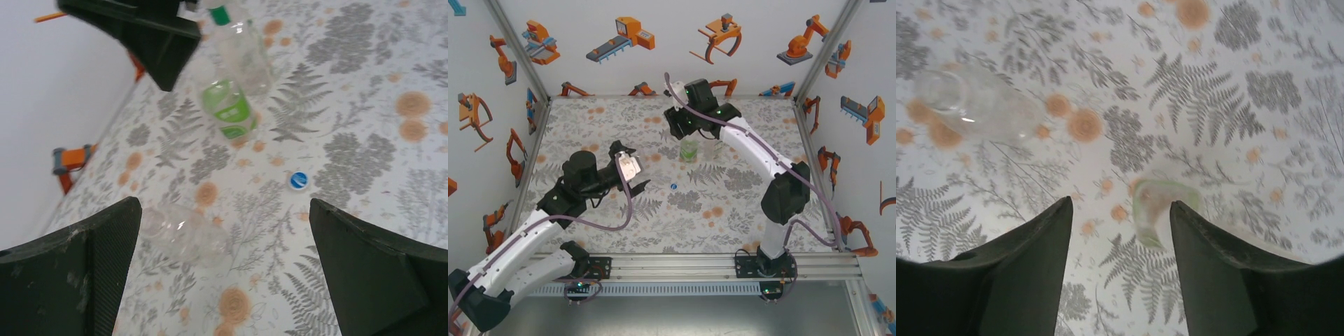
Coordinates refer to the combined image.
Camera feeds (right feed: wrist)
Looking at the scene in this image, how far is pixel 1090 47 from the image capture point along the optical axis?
1.159 feet

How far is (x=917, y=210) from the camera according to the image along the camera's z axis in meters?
0.36

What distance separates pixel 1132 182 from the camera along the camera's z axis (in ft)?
1.16

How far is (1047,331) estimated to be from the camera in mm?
103

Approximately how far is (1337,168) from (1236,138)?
13.2 centimetres

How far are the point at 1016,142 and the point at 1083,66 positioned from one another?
4.98 inches

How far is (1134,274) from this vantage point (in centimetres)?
35.5

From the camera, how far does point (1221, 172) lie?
352 mm

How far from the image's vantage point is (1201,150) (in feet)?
1.16

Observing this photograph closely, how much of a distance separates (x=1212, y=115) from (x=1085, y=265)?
24.5cm

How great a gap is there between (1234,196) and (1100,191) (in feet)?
0.55

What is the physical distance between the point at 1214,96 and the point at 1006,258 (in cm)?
33.5

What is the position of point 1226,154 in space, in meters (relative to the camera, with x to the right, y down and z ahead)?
(0.133, -0.017, 0.352)

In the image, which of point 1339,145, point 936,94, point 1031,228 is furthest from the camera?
point 1339,145

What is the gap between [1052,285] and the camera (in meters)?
0.11

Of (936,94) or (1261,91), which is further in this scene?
(1261,91)

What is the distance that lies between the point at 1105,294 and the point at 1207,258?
1.002 feet

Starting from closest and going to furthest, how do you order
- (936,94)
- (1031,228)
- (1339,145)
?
(1031,228) < (936,94) < (1339,145)

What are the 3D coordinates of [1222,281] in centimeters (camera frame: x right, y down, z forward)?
(2.6, 2.8, 7.0)

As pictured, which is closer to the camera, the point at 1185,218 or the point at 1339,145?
the point at 1185,218

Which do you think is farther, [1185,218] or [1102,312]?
[1102,312]

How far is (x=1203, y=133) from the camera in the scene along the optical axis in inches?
13.86

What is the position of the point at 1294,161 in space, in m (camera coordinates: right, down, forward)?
(0.218, -0.009, 0.350)
